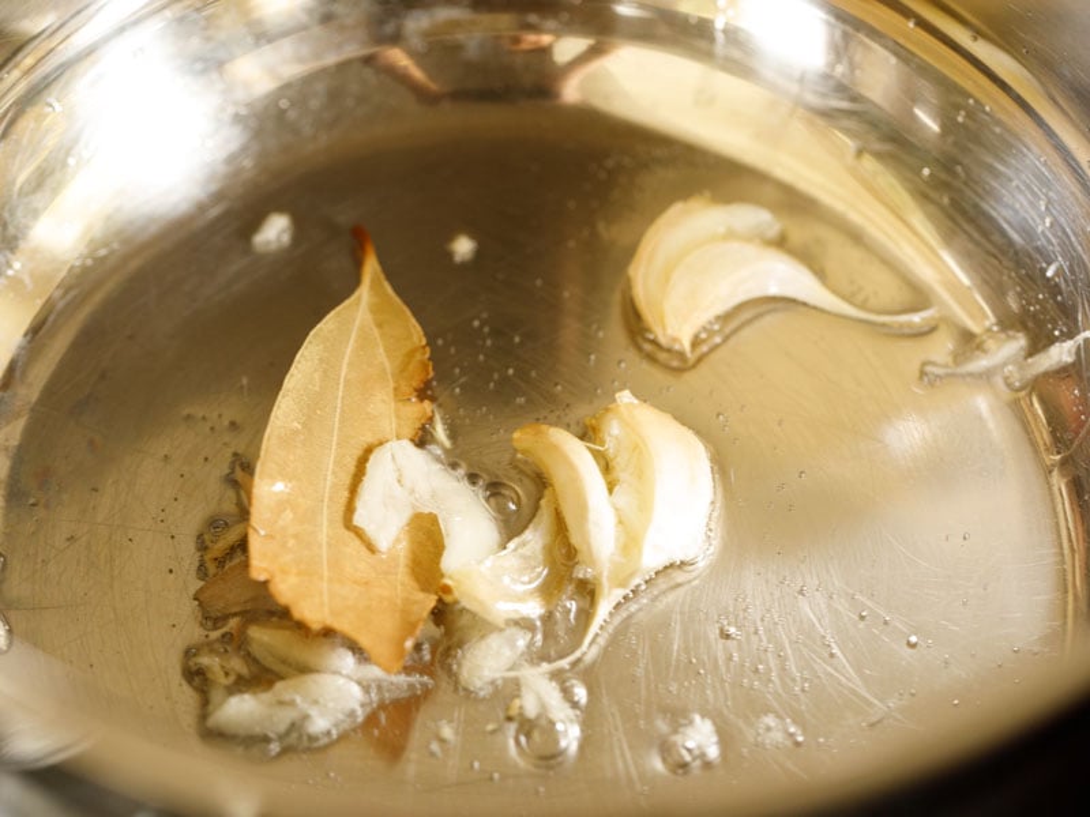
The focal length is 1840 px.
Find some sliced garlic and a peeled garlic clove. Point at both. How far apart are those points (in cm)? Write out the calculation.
Sliced garlic: at (726, 277), depth ≈ 24.1 cm
Peeled garlic clove: at (748, 285), depth ≈ 24.2 cm
Gap in the image plane ≈ 0.3 cm
Depth gap = 24.2 − 24.1 = 0.1 cm
Total distance = √(gap in the image plane² + depth gap²) = √(0.3² + 0.1²) = 0.3 cm
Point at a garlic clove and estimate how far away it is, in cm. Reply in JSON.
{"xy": [627, 499], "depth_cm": 21.6}
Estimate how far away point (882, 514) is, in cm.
22.5
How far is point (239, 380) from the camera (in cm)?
23.6
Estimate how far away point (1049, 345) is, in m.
0.241
